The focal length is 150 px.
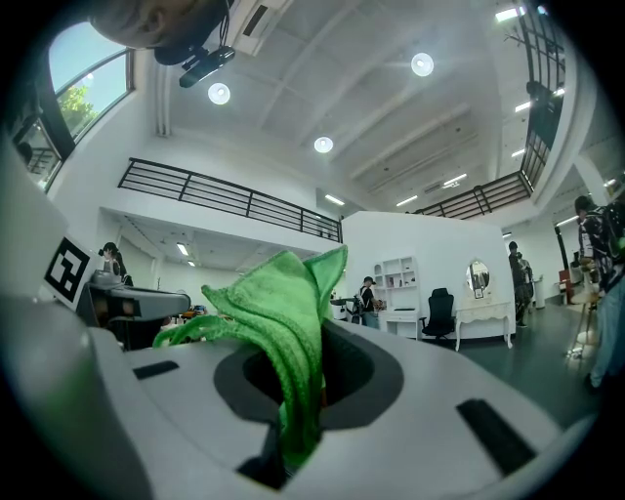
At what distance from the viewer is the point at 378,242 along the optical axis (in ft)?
11.395

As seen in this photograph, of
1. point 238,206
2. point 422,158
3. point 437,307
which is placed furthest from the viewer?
point 422,158

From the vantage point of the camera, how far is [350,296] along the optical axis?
12.654 feet

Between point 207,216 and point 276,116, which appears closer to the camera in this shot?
point 207,216

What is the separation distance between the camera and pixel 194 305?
5.344m

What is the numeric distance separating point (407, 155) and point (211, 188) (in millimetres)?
6319

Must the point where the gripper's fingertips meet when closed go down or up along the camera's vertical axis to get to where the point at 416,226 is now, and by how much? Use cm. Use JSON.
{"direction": "up", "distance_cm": 50.6}

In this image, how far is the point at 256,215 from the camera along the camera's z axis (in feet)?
10.946

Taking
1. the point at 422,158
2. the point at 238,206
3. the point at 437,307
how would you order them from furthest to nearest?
1. the point at 422,158
2. the point at 238,206
3. the point at 437,307

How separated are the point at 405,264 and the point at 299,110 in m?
4.840

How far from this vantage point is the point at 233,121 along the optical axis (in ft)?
10.652

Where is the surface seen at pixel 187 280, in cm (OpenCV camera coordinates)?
(-563.8, 154.3, 541.4)

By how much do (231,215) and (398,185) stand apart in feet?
21.771

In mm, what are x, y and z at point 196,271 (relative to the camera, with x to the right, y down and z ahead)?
(-5388, 1176, 5781)

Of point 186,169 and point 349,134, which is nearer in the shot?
point 186,169

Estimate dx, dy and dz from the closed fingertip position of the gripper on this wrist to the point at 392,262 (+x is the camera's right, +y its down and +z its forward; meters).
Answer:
(1.780, 0.288, 2.904)

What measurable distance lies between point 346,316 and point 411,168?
19.408 ft

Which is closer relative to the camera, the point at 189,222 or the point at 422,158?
the point at 189,222

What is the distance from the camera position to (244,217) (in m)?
2.887

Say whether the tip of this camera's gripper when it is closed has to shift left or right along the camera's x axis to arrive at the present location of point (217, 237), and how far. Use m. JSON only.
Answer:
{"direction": "left", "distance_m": 2.417}

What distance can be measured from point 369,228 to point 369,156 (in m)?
3.040

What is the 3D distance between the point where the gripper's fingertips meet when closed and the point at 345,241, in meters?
4.441

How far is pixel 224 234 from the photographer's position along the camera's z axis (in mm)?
2603

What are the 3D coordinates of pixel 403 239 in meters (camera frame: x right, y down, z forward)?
(2.045, -0.159, 2.962)

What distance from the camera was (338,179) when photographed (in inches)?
206.98

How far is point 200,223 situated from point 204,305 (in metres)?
5.410

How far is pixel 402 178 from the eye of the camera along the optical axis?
210.52 inches
